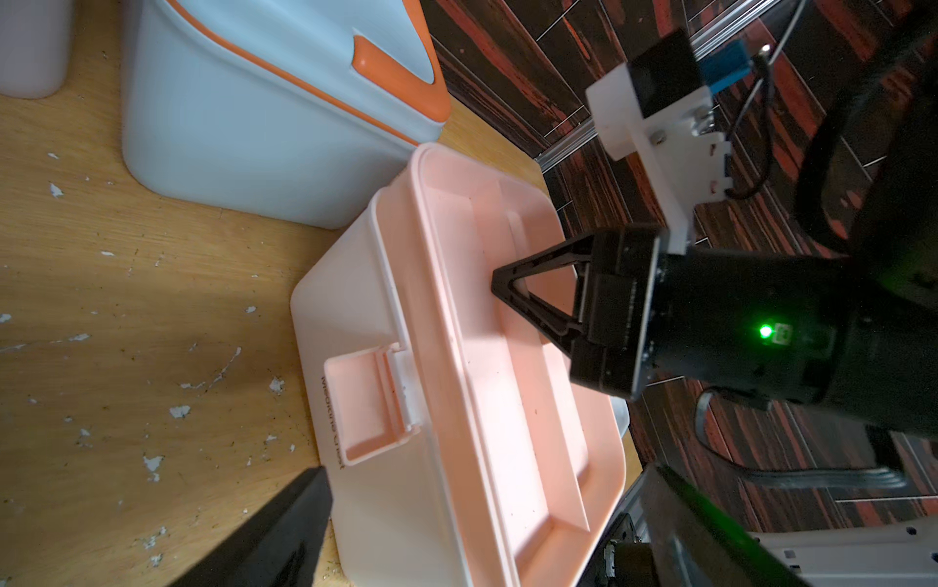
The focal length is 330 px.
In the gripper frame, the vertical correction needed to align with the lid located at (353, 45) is 0.120m up.
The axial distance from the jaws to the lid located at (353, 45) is 0.145m.
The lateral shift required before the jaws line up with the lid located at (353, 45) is 0.066m to the left.
